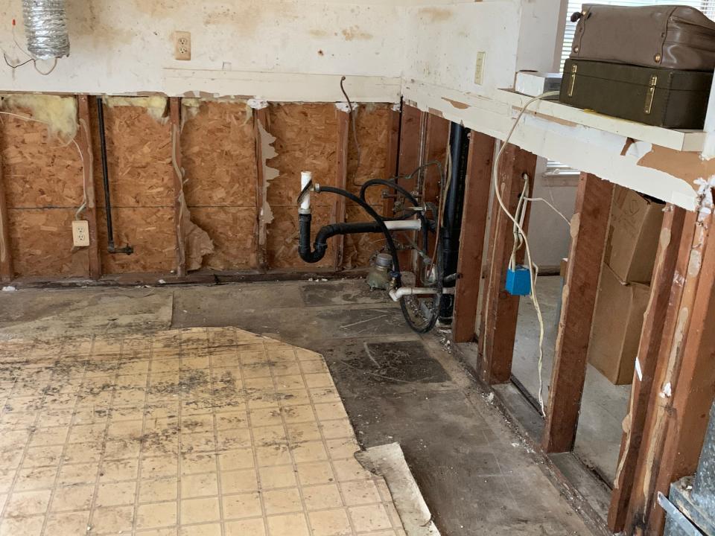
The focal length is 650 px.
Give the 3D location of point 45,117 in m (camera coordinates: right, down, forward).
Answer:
(-1.75, -0.85, 3.67)

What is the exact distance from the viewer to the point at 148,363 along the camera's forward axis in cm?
302

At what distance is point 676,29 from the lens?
1.59 m

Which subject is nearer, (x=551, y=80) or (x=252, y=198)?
(x=551, y=80)

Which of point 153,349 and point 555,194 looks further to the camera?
point 555,194

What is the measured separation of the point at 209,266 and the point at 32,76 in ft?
4.80

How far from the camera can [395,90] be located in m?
4.04

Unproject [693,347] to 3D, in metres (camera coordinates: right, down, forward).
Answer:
(0.86, 0.20, 1.68)

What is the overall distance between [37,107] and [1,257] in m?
0.89

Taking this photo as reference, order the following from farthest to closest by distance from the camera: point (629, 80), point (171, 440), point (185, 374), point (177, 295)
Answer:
point (177, 295), point (185, 374), point (171, 440), point (629, 80)

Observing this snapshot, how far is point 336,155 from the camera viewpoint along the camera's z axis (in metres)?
4.09

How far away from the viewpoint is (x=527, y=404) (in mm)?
2828

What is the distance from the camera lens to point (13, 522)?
6.60 feet

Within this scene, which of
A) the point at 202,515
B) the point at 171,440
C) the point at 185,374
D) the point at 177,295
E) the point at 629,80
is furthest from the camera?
the point at 177,295

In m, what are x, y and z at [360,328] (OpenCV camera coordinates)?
(0.01, 0.33, 3.54)

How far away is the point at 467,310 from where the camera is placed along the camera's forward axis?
3.33 m

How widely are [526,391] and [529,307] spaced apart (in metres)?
1.01

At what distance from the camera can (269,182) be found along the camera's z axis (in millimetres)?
4043

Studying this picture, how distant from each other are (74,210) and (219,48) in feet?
4.17

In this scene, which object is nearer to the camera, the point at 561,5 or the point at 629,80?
the point at 629,80

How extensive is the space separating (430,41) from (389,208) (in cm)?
108

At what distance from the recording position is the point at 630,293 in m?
2.92

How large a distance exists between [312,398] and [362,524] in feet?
2.62
